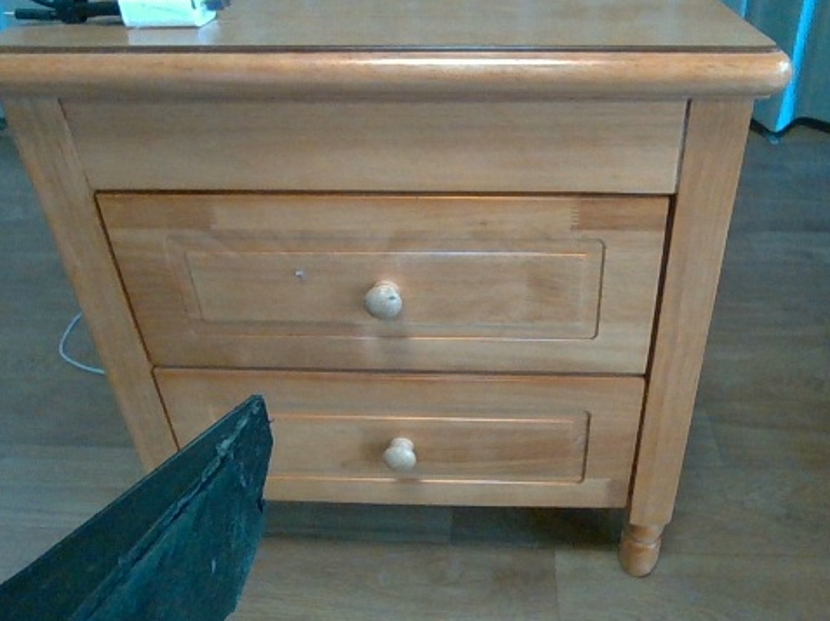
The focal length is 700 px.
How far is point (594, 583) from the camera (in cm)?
64.3
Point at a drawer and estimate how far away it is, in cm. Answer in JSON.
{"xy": [237, 282], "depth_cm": 47.6}
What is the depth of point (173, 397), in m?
0.537
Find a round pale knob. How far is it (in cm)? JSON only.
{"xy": [401, 458], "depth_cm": 53.9}
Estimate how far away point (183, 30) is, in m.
0.421
